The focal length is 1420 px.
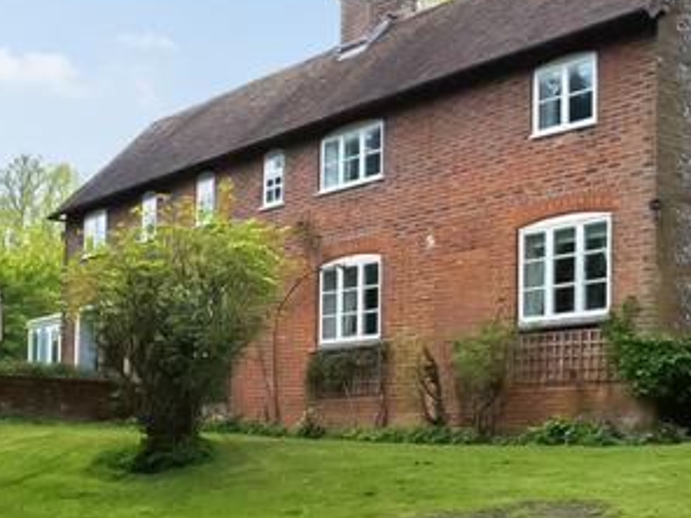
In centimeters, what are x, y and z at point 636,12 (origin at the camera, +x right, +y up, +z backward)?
(411, 348, -1986)

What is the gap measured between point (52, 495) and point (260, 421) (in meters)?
10.5

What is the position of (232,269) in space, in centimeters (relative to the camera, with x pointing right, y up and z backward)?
(-143, -13, -1798)

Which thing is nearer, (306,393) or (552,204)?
(552,204)

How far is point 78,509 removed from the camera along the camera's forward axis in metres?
15.8

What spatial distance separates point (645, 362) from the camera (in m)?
19.0

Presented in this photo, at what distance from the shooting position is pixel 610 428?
19491 mm

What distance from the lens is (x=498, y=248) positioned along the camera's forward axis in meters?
22.2

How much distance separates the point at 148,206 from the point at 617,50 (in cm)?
1457

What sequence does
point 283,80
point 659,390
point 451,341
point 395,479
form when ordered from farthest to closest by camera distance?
point 283,80, point 451,341, point 659,390, point 395,479

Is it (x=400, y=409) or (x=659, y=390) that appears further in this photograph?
(x=400, y=409)

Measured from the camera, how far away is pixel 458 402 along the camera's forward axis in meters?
22.4

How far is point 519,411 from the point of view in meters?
21.3

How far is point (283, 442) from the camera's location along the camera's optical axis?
20.1 metres

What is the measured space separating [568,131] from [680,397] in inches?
178

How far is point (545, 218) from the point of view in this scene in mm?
21406

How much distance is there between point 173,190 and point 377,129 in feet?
26.0

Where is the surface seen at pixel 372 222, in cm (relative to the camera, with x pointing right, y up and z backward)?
(48, 65, -2520)

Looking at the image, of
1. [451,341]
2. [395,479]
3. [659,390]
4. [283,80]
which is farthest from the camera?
[283,80]

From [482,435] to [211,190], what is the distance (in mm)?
11352

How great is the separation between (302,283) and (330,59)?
6.21 meters

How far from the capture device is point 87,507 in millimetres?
15920

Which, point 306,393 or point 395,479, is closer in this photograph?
point 395,479
